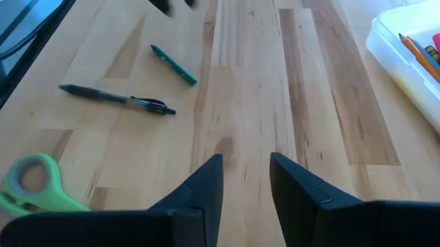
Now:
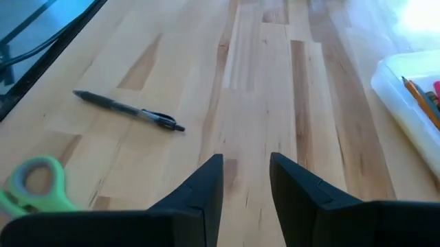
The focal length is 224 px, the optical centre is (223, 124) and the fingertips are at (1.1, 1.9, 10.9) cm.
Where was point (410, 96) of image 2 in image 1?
[408, 53]
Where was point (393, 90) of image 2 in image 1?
[390, 49]
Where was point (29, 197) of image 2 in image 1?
[27, 196]
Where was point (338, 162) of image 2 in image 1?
[336, 127]
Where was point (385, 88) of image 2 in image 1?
[381, 48]
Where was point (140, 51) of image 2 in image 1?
[124, 38]
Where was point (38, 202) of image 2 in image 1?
[36, 199]
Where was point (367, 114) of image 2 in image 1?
[363, 76]
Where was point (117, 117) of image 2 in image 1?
[106, 107]
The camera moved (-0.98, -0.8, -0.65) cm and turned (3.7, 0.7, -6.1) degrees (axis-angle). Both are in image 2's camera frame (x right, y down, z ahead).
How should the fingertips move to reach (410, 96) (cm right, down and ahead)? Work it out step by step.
Match in image 1: (408, 53)
Lens distortion: small
With the camera's turn undone = (408, 53) rotated by (-3.7, -0.7, 6.1) degrees = (406, 88)
Parallax in y = 88 - 96 = -8 px, too small to triangulate
Depth ≈ 22.2 cm
Right of the camera ≈ 18.7 cm
Down from the camera ≈ -2.8 cm
From the fingertips = (right, down, depth) - fingertips = (18.7, -2.8, 22.2) - (1.1, 1.9, 10.9) = (17.6, -4.7, 11.3) cm
If I closed now, would that point be between the fingertips? no
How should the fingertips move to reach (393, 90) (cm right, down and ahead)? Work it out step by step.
Match in image 1: (390, 49)
Lens distortion: small
With the camera's turn undone = (390, 49) rotated by (-3.7, -0.7, 6.1) degrees = (389, 83)
Parallax in y = 83 - 90 = -7 px, too small to triangulate
Depth ≈ 23.6 cm
Right of the camera ≈ 18.1 cm
Down from the camera ≈ -3.6 cm
From the fingertips = (right, down, depth) - fingertips = (18.1, -3.6, 23.6) - (1.1, 1.9, 10.9) = (17.0, -5.5, 12.7) cm
If I closed now, would that point be between the fingertips? no
